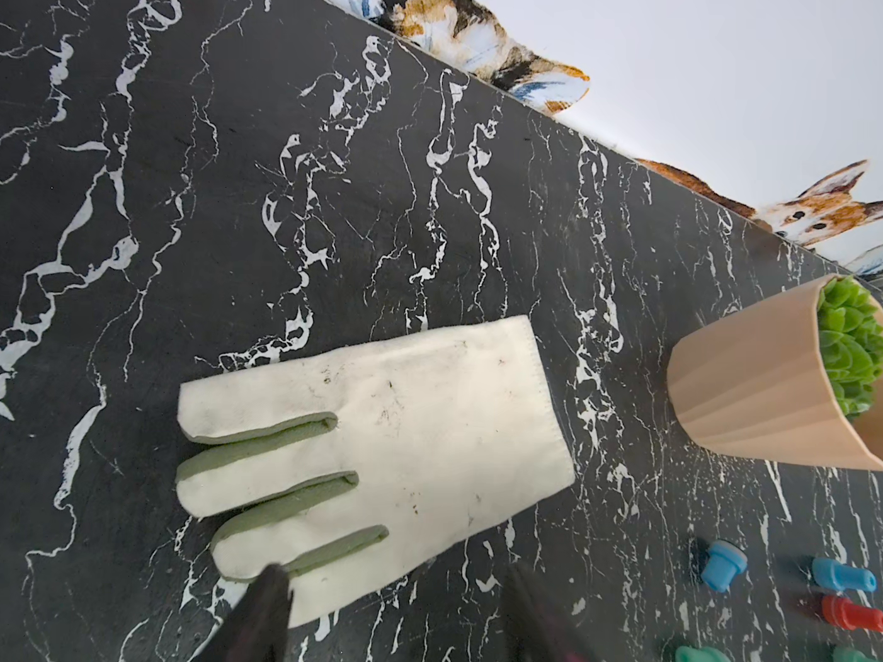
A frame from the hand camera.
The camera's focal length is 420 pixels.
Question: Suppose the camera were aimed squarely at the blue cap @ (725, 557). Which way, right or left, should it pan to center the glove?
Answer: Left.

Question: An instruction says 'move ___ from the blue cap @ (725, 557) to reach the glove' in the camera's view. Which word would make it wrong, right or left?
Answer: Right.

